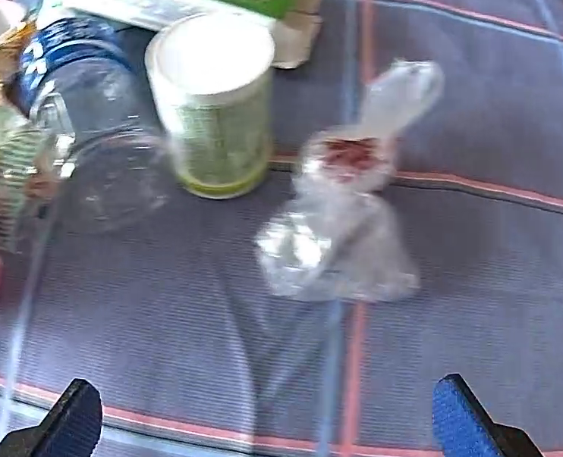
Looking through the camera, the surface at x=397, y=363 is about 21.2 cm away.
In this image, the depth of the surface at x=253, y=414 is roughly 20.2 cm.
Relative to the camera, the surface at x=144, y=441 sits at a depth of 19.5 cm.
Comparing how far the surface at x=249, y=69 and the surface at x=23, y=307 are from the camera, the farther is the surface at x=23, y=307.
